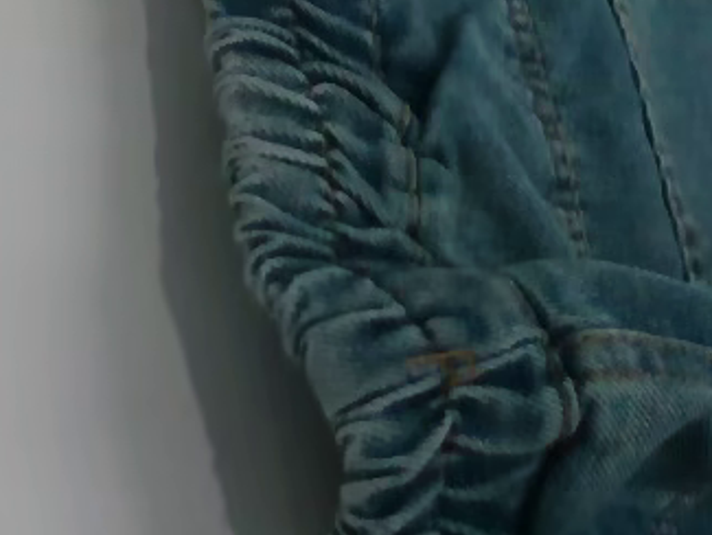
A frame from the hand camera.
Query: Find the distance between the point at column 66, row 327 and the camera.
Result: I'd estimate 8.7 in.
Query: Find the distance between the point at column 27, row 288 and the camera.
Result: I'd estimate 8.5 in.
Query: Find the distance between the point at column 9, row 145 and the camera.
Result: I'd estimate 8.8 in.
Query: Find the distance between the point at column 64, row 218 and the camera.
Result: I'd estimate 8.9 in.
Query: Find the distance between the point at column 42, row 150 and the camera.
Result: I'd estimate 9.0 in.
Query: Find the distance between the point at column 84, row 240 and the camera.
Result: I'd estimate 9.0 in.
